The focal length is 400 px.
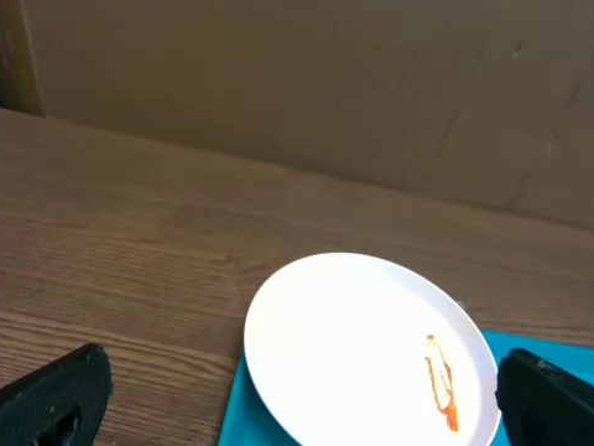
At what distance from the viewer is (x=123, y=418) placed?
24.4 cm

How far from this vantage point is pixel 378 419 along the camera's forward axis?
267mm

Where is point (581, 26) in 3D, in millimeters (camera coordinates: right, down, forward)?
(346, -239, 478)

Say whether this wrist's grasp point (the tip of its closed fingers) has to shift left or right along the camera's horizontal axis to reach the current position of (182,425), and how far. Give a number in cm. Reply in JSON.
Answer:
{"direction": "left", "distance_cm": 7.1}

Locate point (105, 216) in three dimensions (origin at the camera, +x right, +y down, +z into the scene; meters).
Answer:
(-0.200, -0.007, 0.424)

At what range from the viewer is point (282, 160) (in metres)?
0.623

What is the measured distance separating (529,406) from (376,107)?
52.2 cm

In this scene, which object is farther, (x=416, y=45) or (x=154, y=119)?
(x=154, y=119)

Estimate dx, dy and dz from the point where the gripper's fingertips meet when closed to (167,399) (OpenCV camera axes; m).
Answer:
(-0.085, 0.080, 0.165)

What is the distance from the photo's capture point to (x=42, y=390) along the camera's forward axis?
0.238 ft

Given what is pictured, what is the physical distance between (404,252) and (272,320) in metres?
0.218

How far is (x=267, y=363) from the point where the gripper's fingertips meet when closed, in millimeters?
190

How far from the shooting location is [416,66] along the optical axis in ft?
1.720

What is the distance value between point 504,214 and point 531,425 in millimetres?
591

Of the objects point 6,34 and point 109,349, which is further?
point 6,34

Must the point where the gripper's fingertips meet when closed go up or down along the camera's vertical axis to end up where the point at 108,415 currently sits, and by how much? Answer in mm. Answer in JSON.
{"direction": "down", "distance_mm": 83}

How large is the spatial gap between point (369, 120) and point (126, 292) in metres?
0.396

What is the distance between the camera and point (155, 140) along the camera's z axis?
63.9 centimetres

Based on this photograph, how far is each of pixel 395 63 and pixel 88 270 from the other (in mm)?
436

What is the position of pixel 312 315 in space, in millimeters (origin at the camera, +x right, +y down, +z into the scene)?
(13, 76, 332)

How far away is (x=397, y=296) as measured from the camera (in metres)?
0.348

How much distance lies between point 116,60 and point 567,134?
646 millimetres

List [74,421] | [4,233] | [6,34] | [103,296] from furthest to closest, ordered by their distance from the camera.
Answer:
[6,34] > [4,233] > [103,296] > [74,421]

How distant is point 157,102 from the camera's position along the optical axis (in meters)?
0.604

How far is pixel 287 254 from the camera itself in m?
0.421

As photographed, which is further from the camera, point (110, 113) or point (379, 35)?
point (110, 113)

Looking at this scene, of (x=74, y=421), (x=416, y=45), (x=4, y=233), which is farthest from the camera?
(x=416, y=45)
